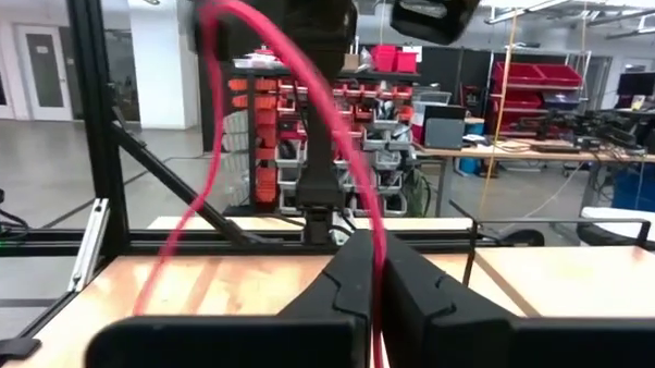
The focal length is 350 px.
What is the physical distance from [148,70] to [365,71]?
379.4cm

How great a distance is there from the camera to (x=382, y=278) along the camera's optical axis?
0.085 metres

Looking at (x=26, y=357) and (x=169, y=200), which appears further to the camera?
(x=169, y=200)

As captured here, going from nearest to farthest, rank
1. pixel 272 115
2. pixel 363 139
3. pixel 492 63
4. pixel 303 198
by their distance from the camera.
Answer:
pixel 303 198 < pixel 363 139 < pixel 272 115 < pixel 492 63

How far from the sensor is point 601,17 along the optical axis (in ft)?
13.658

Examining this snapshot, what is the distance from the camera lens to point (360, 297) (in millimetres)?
64

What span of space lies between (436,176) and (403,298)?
311.5cm

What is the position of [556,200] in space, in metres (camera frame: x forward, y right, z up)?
(3.213, 2.135, -0.157)

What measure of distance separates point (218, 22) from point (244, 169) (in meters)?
2.669

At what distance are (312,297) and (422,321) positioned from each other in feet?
0.065

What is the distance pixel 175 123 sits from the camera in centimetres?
488.9

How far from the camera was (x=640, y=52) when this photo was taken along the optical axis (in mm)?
4162

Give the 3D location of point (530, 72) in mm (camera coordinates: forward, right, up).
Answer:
(3756, 2211, 1215)

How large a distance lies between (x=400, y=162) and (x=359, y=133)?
0.348m

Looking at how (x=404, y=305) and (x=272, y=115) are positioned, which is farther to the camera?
(x=272, y=115)

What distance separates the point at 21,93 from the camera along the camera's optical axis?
4.461 m

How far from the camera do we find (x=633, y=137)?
2.288 meters

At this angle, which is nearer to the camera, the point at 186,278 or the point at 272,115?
the point at 186,278

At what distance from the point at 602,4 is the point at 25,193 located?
6.403 m

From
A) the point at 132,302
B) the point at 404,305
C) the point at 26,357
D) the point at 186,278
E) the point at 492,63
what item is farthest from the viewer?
the point at 492,63

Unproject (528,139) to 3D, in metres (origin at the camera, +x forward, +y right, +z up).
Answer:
(2.604, 1.512, 0.332)

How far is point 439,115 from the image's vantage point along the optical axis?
2.128 meters

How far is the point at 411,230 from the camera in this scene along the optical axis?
734 mm
